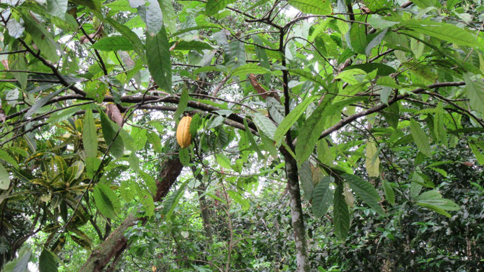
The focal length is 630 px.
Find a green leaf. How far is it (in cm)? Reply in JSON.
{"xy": [442, 32], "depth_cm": 217.6}
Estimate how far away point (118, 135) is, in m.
2.778
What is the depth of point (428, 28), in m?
2.189
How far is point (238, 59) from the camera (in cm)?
262.0
